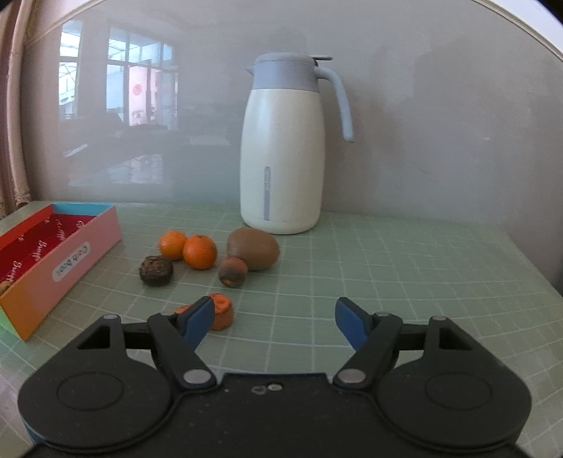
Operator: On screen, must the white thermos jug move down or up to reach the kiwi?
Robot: down
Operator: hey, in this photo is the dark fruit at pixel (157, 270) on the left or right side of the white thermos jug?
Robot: left
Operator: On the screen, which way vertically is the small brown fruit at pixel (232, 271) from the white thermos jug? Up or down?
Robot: down
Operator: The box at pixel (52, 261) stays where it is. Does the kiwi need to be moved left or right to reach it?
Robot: left
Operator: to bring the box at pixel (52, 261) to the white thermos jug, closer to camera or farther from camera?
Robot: farther
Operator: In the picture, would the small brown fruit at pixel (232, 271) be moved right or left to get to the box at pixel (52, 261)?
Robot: left
